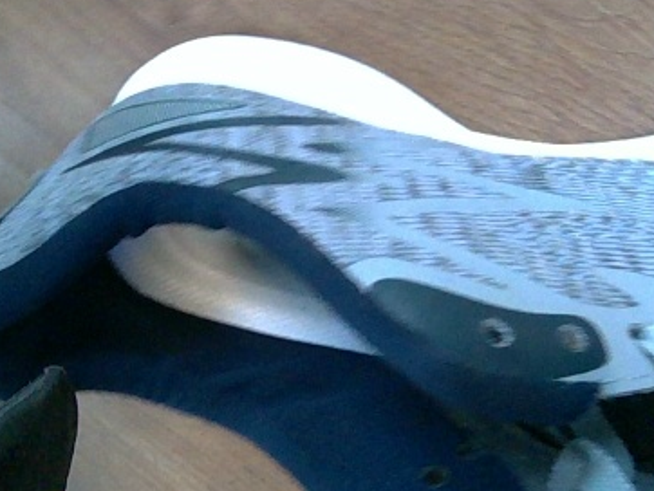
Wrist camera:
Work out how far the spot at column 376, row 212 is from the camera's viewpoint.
The camera is 5.2 in from the spot at column 376, row 212.
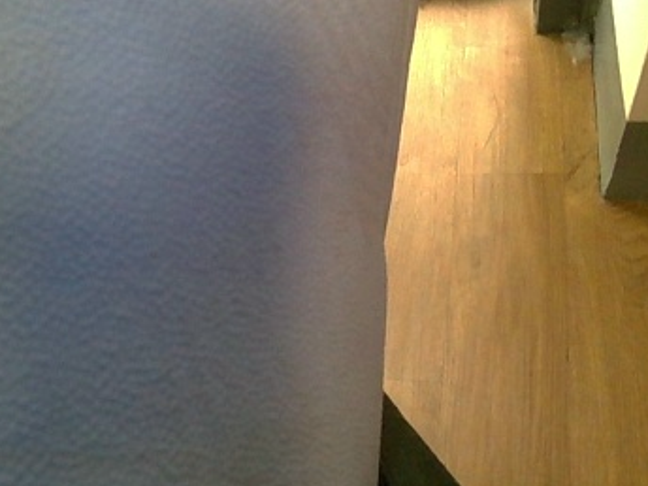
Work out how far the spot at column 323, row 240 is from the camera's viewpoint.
The camera is 2.8 in from the spot at column 323, row 240.
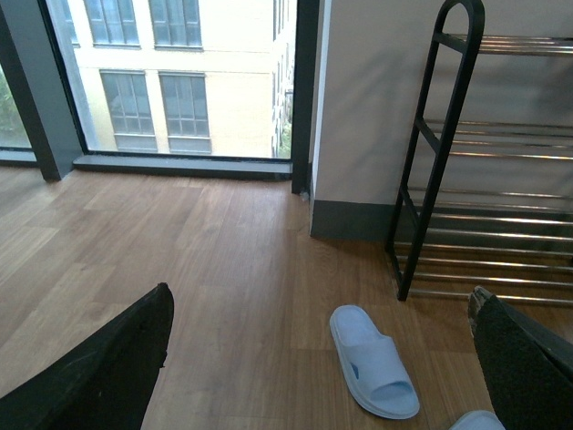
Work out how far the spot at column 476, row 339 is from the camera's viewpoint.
The camera is 3.6 in from the spot at column 476, row 339.
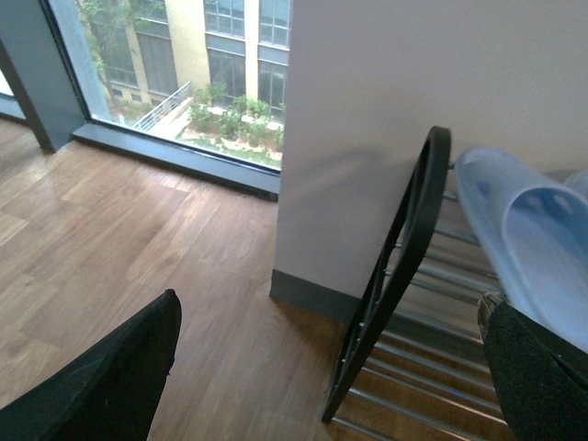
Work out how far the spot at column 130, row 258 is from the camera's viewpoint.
The camera is 39.1 in from the spot at column 130, row 258.
